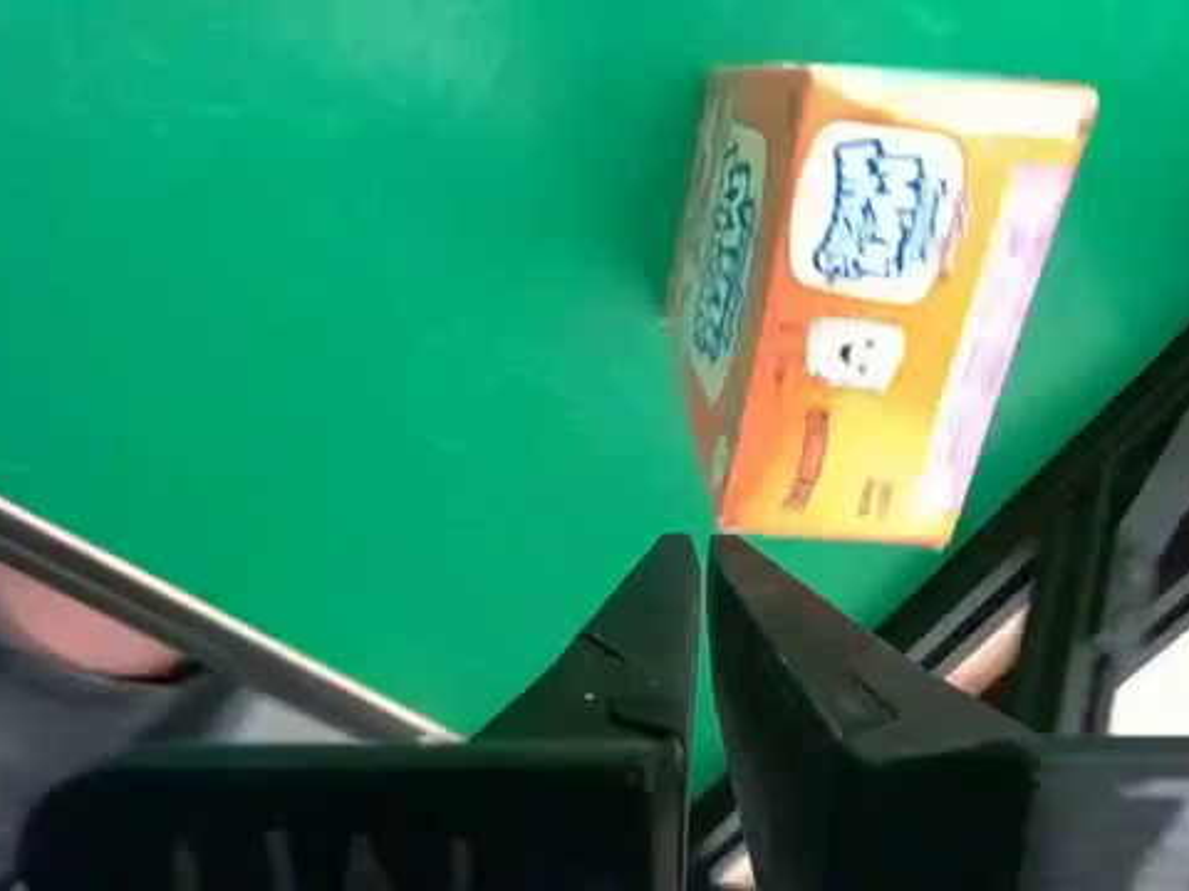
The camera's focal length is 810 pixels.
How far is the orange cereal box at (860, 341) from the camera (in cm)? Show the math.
True size ≈ 6.8 cm
Endpoints: (830, 538), (902, 71)
Size in pixels = √((902 − 830)² + (538 − 71)²) = 473 px
Distance = focal length × true size ÷ size in pixels = 810 × 6.8 ÷ 473 = 11.6 cm
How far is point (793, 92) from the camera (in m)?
0.11
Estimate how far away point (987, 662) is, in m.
0.28
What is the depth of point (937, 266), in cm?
11.3
